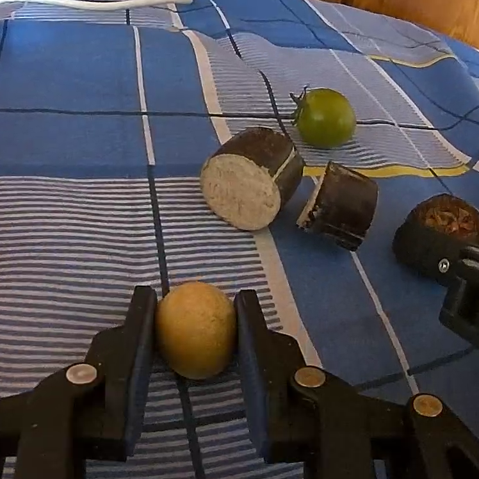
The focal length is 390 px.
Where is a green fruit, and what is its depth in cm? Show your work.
Pixel: (325, 119)
Edge pixels: (321, 88), (327, 148)
Size in pixels = √((327 − 321)² + (148 − 88)²) = 60 px
Physical size ≈ 3.2 cm
Depth = focal length × physical size / size in pixels = 390 × 3.2 / 60 = 20.8 cm
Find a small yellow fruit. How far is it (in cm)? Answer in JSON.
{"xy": [194, 316], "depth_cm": 10.3}
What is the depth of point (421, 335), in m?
0.125
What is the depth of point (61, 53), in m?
0.231
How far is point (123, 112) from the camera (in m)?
0.200
